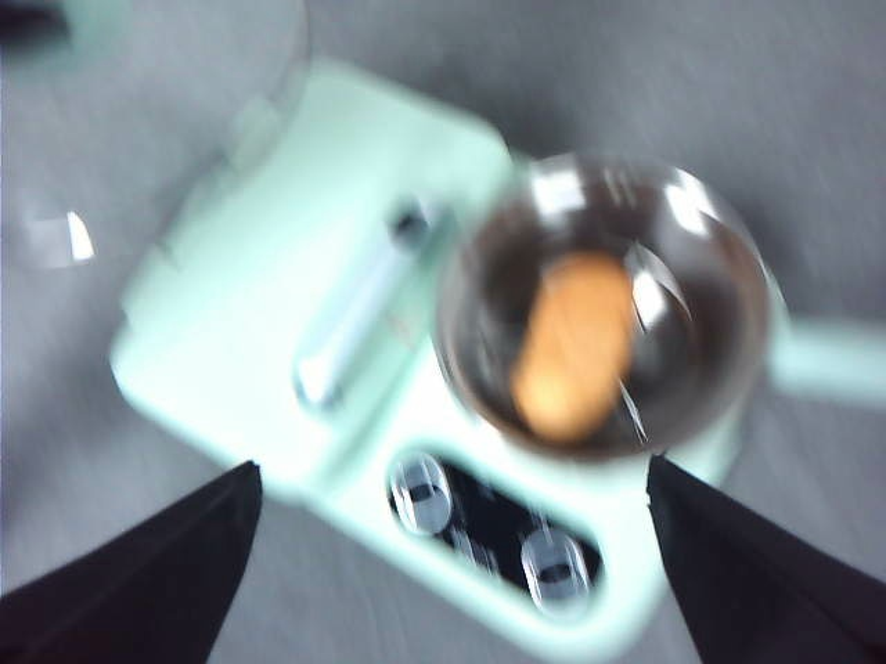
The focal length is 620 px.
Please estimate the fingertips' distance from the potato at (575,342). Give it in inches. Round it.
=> Estimated at 7 in.
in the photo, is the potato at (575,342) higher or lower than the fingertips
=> In the photo, the potato at (575,342) appears higher than the fingertips.
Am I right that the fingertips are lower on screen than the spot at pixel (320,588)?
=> No.
